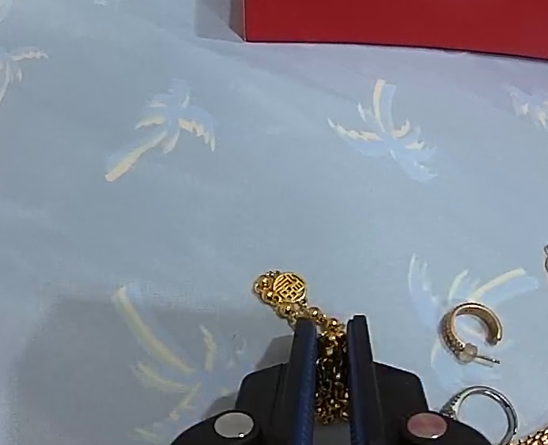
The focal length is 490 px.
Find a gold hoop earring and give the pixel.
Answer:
(469, 329)

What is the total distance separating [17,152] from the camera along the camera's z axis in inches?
6.65

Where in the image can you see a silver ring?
(481, 408)

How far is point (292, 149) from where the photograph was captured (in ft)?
0.575

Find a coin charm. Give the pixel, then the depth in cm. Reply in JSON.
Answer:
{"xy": [287, 297], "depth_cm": 13.9}

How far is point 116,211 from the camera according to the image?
0.155 metres

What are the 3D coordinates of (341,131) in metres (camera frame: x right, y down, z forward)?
(0.025, -0.035, 0.183)

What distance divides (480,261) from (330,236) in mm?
50

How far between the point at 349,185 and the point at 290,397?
0.096 m

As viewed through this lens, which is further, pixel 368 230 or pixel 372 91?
pixel 372 91

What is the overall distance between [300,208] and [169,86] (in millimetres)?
82

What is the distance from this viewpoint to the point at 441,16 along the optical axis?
0.204 meters

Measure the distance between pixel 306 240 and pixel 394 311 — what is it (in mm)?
35

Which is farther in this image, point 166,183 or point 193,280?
point 166,183

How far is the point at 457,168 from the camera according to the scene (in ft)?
0.569

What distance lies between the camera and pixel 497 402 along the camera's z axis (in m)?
0.119

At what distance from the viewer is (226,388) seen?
0.398ft

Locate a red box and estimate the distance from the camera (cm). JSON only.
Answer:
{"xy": [441, 9], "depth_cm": 19.9}

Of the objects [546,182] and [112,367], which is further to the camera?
[546,182]

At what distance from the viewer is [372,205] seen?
16.1 cm

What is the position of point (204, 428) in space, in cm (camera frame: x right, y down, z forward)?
(-1.2, 3.4, 7.6)
